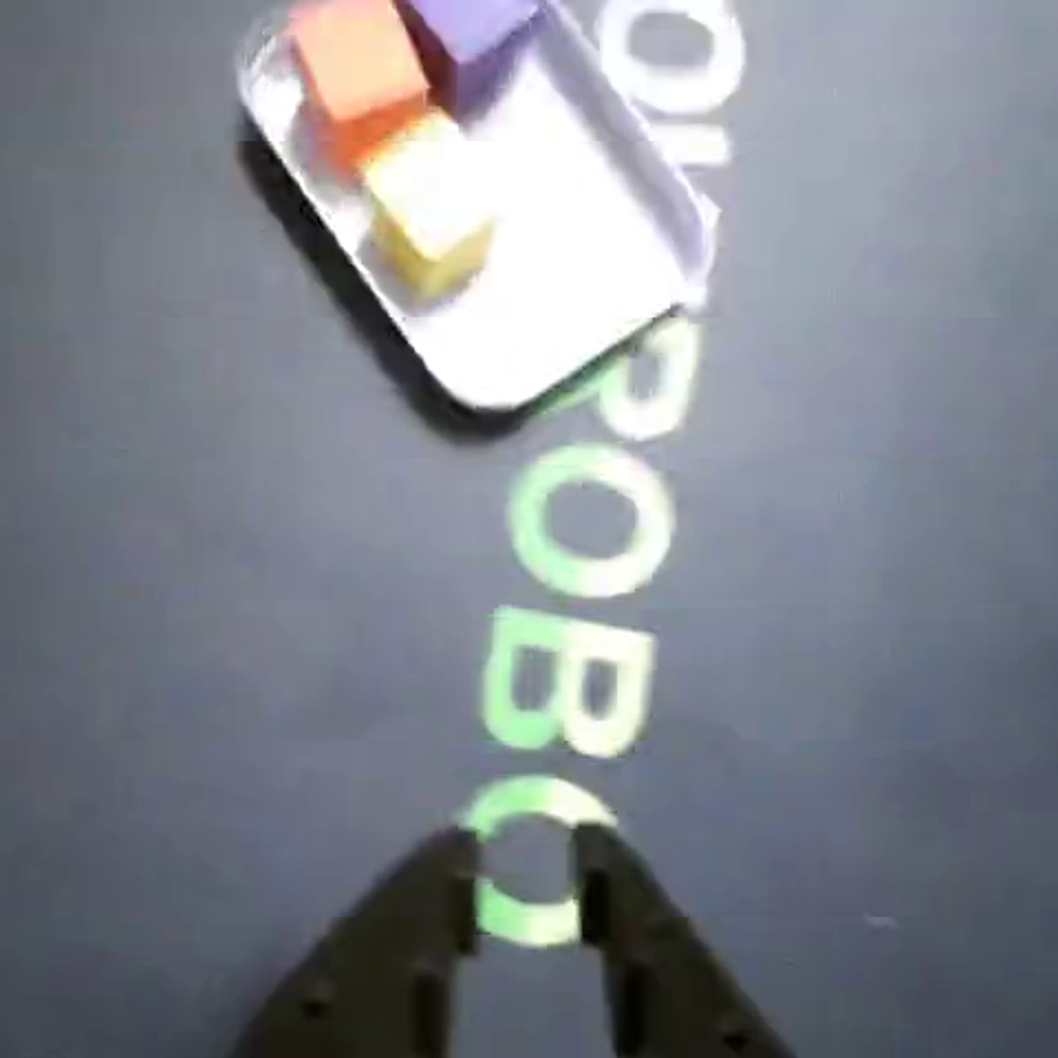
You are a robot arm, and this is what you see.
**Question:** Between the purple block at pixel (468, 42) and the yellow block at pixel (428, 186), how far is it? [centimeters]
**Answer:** Approx. 3.4 centimeters.

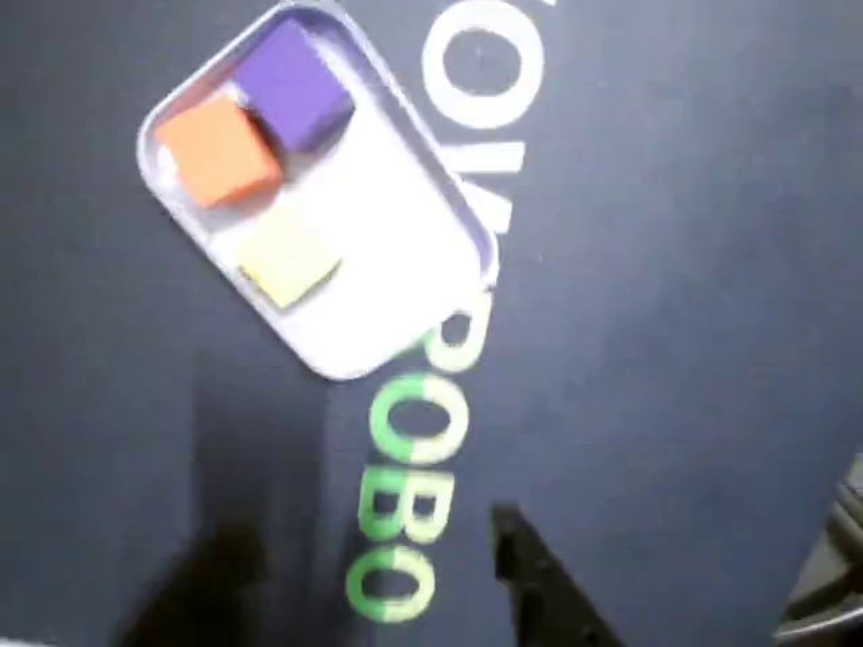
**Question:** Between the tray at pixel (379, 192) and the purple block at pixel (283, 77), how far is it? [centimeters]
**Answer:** Approx. 4.7 centimeters.

